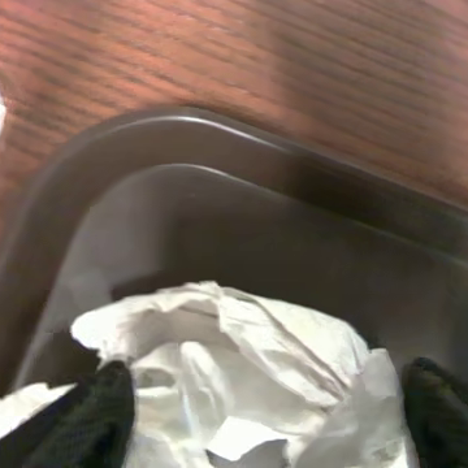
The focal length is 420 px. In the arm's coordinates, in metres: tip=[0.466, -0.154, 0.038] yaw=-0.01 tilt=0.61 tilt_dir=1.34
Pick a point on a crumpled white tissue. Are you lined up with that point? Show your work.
Crumpled white tissue: pixel (237, 343)
Where the gripper would land if it went straight down: (251, 372)
Error right in the image ~ -0.003 m
Error up in the image ~ 0.007 m
Image right, in the arm's axes = (cos(yaw), sin(yaw)) = (cos(-0.01), sin(-0.01)) = (1.000, -0.010)
Image up, in the arm's axes = (-sin(yaw), cos(yaw)) = (0.010, 1.000)
Move = error right * image right + error up * image up = -0.003 * (1.000, -0.010) + 0.007 * (0.010, 1.000) = (-0.003, 0.007) m
Target = tip + move = (0.466, -0.154) + (-0.003, 0.007) = (0.463, -0.147) m
Distance to move = sqrt((-0.003)**2 + 0.007**2) = 0.008 m
Lined up (within 0.02 m)? 0.008 < 0.02, so yes
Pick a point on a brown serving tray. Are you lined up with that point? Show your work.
Brown serving tray: pixel (274, 156)
Where the gripper would land if it went straight down: (251, 372)
Error right in the image ~ 0.009 m
Error up in the image ~ 0.064 m
Image right, in the arm's axes = (cos(yaw), sin(yaw)) = (cos(-0.01), sin(-0.01)) = (1.000, -0.010)
Image up, in the arm's axes = (-sin(yaw), cos(yaw)) = (0.010, 1.000)
Move = error right * image right + error up * image up = 0.009 * (1.000, -0.010) + 0.064 * (0.010, 1.000) = (0.010, 0.064) m
Target = tip + move = (0.466, -0.154) + (0.010, 0.064) = (0.476, -0.090) m
Distance to move = sqrt(0.010**2 + 0.064**2) = 0.065 m
Lined up (within 0.02 m)? 0.065 >= 0.02, so no
